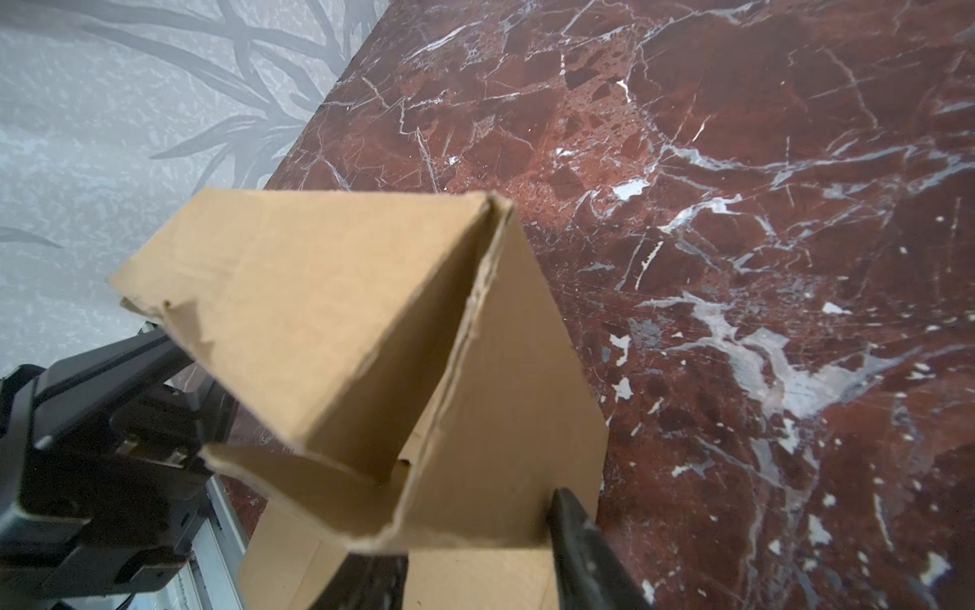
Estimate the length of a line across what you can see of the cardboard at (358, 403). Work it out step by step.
Physical size ≈ 6.5 cm
Edges: (356, 550), (361, 193)
Size in pixels = √((361 - 356)² + (550 - 193)²) = 357 px
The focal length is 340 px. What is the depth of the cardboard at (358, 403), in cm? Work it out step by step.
Distance = focal length × physical size / size in pixels = 340 × 6.5 / 357 = 6.2 cm
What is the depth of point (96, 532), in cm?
12.6
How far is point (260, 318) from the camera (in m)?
0.072
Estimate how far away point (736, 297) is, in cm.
17.3
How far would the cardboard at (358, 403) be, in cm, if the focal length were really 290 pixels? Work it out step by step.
Distance = focal length × physical size / size in pixels = 290 × 6.5 / 357 = 5.3 cm
